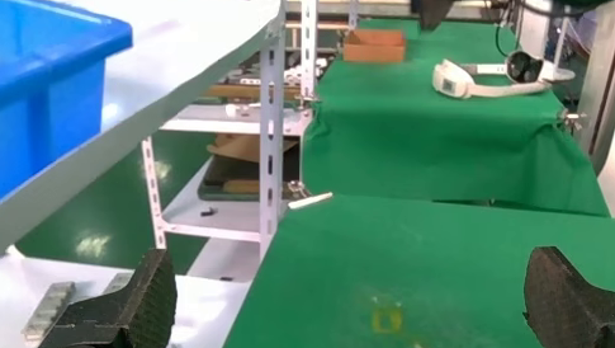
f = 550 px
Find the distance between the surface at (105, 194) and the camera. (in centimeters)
Approximately 247.0cm.
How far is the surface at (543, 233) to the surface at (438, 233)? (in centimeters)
Approximately 14.4cm.
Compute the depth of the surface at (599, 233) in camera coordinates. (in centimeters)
Approximately 74.6cm.
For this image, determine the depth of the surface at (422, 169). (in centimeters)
Approximately 132.4cm.
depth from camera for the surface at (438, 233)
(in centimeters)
Approximately 74.6cm.
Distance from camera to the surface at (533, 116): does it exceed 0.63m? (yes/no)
Yes.
